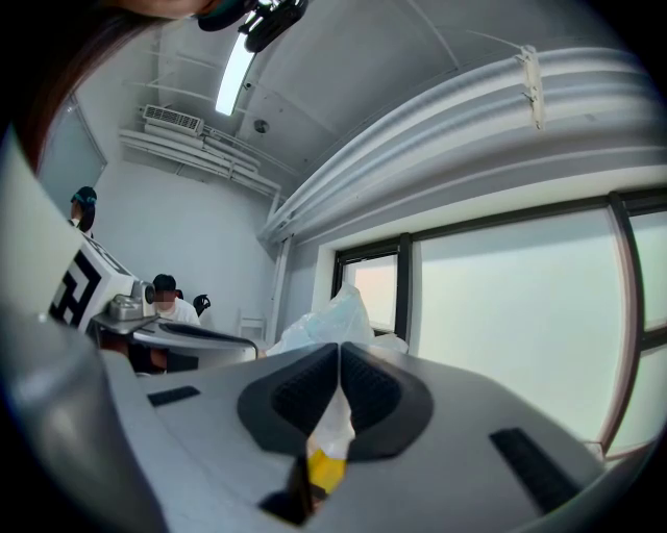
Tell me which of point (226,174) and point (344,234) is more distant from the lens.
point (226,174)

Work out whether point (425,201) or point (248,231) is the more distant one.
point (248,231)

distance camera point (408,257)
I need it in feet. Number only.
4.0

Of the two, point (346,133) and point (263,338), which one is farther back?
point (263,338)

